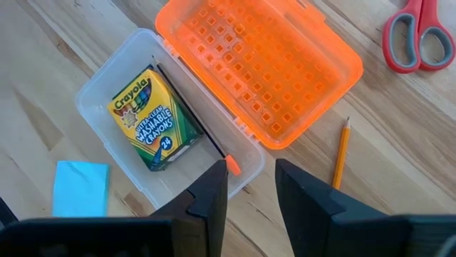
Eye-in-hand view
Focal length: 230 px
Which side of the frame, right or left, would you cut away to lose the dark pencil at pixel x=207, y=135 while keeping the orange pencil at pixel x=341, y=153?
left
Sliding the orange pencil at pixel x=341, y=153 toward the dark pencil at pixel x=207, y=135? Push it left or right, as the camera sees it?
left
